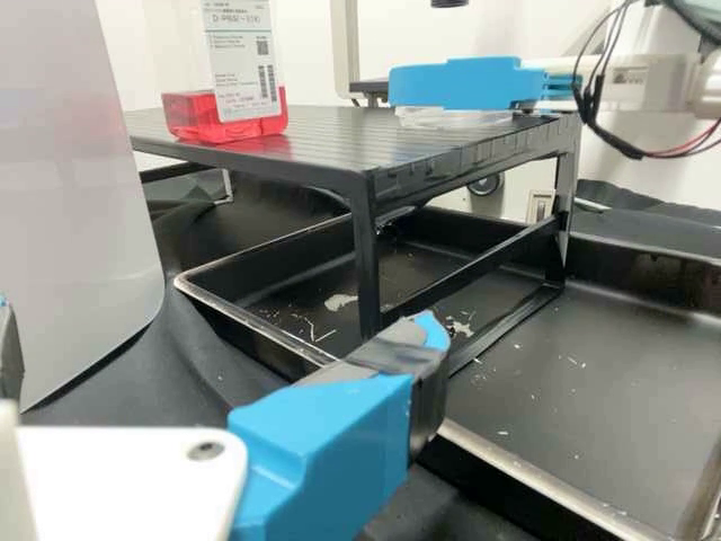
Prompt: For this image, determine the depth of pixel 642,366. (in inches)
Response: 14.3in

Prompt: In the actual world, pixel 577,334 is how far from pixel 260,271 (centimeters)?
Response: 29.3cm

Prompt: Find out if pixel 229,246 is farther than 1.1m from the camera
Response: nope

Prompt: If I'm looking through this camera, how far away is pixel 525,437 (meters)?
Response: 0.308m

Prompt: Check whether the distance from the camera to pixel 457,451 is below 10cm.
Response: nope

